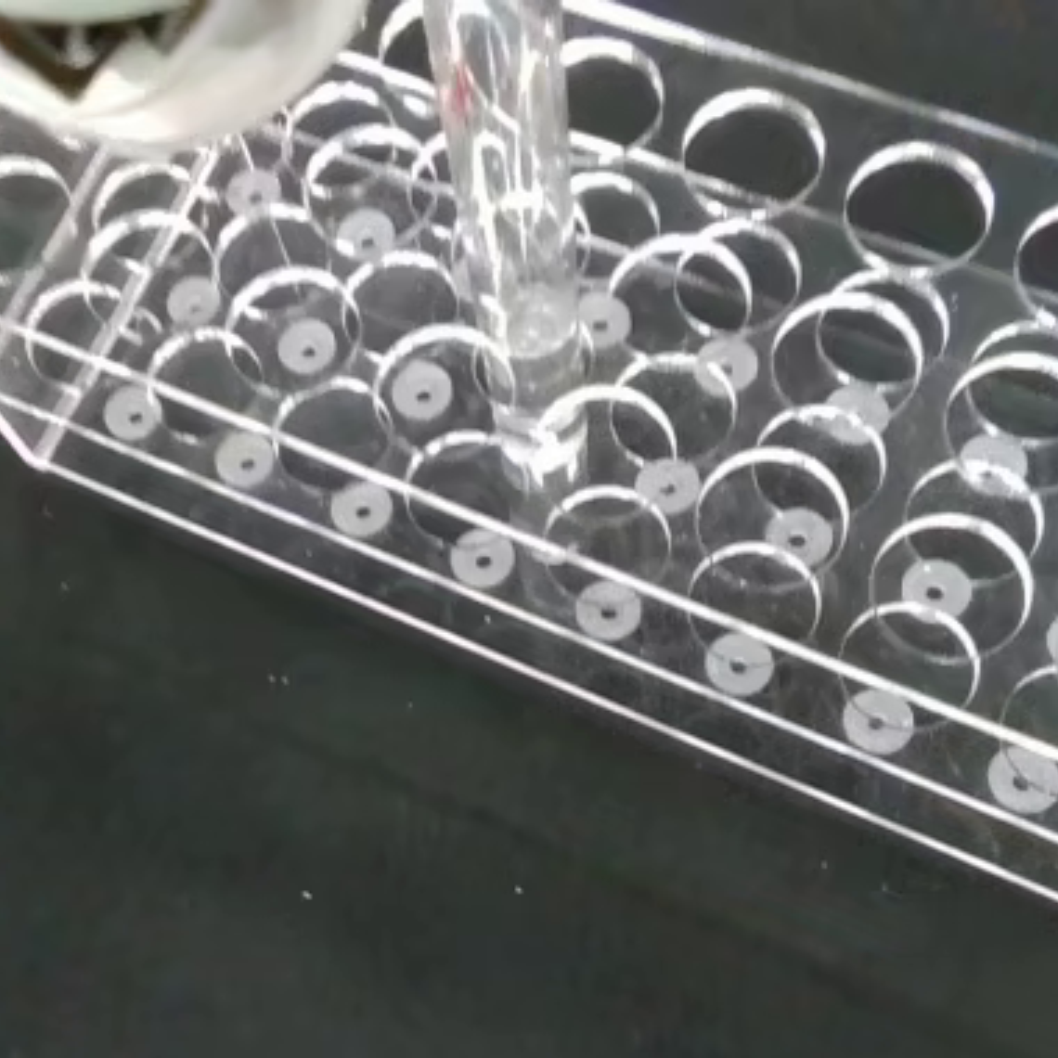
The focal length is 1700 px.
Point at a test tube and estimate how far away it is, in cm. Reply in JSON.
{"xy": [494, 48], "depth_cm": 19.9}
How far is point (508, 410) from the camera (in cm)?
27.9
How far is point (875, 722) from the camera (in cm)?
27.9
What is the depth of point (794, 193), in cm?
31.0
